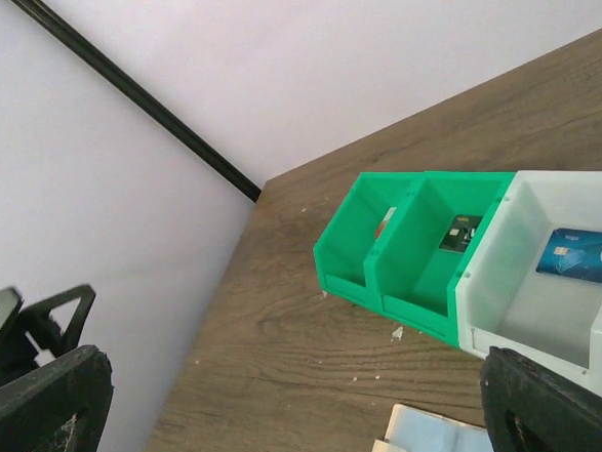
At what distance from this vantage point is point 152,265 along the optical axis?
0.867 meters

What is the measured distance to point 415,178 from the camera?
1.668 feet

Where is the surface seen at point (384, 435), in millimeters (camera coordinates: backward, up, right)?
(-423, -223, 88)

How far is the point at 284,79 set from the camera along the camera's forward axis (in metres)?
0.792

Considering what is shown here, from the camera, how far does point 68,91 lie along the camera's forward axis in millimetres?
822

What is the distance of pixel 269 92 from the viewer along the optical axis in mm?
830

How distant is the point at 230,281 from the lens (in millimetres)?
874

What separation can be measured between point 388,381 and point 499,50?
52.8cm

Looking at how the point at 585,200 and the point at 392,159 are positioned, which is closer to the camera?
the point at 585,200

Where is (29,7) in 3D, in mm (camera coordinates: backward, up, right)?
(-781, 437, -544)

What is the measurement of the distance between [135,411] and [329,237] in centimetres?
55.1

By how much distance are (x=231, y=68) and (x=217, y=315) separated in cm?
50.6

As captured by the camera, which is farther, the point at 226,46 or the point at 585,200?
the point at 226,46

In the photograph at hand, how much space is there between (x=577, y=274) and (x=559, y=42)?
40.3 cm

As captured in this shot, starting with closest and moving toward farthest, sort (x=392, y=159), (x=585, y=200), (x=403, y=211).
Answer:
(x=585, y=200), (x=403, y=211), (x=392, y=159)

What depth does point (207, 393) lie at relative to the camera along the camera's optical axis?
68.3cm

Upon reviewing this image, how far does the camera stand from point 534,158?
1.662 feet

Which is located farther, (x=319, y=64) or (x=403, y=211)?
(x=319, y=64)

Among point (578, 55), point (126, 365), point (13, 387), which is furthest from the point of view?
point (126, 365)

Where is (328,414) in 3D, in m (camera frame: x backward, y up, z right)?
(-0.487, -0.231, 0.034)

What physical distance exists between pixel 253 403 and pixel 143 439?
0.345 meters

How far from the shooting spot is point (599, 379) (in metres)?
0.296

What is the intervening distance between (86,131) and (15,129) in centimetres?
12.8
